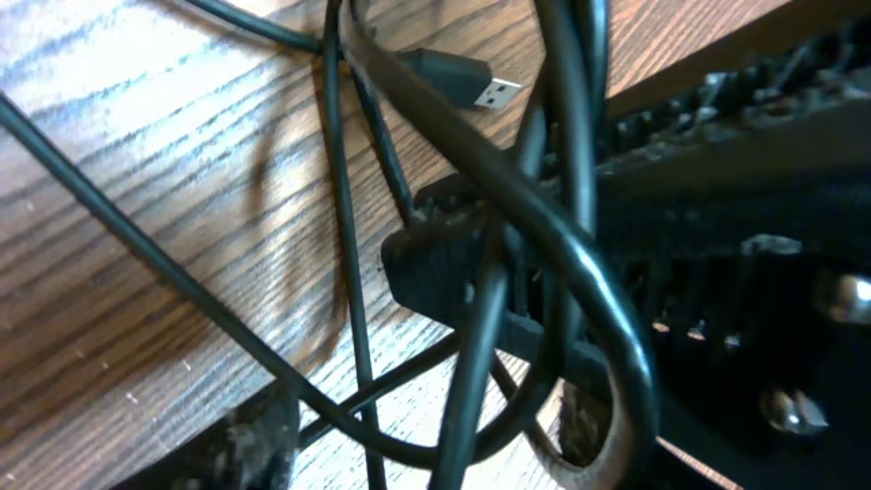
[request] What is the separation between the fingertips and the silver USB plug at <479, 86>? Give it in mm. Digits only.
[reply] 93
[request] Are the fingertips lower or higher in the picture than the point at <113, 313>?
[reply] lower
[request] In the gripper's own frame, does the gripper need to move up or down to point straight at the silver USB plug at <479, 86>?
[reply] up
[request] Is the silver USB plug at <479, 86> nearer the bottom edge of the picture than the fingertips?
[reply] no
